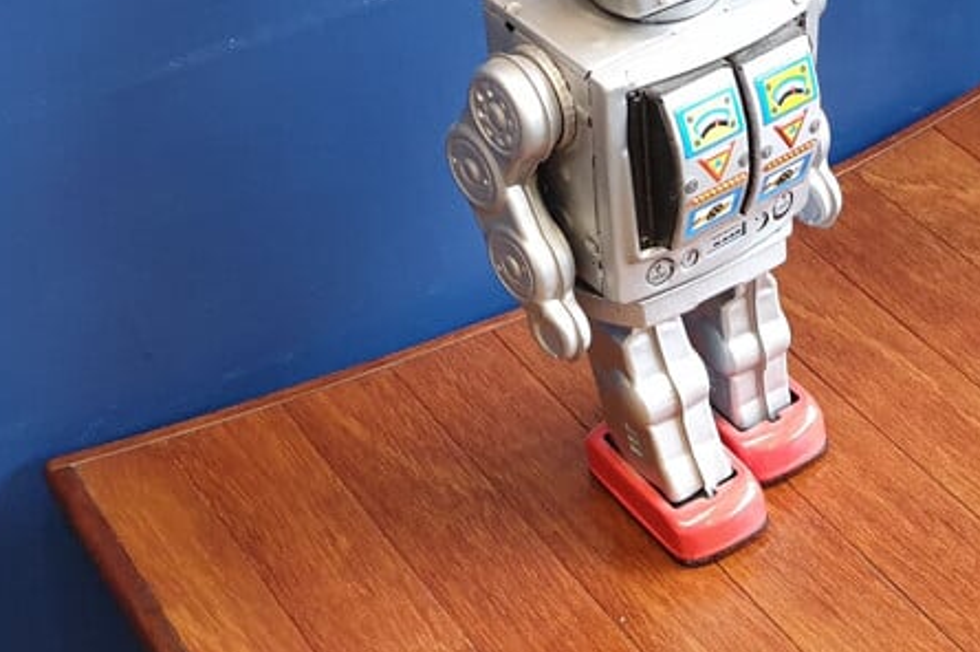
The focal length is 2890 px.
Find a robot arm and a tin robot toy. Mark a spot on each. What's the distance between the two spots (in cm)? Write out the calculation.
Robot arm: pixel (512, 194), depth ≈ 93.4 cm
Tin robot toy: pixel (659, 146), depth ≈ 92.3 cm
Offset in the image plane ≈ 5.0 cm
Depth offset = 93.4 - 92.3 = 1.1 cm
Distance = sqrt(offset in the image plane^2 + depth offset^2) = sqrt(5.0^2 + 1.1^2) = 5.1 cm
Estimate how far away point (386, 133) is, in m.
1.076
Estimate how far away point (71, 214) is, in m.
1.020
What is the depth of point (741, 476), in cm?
103.9
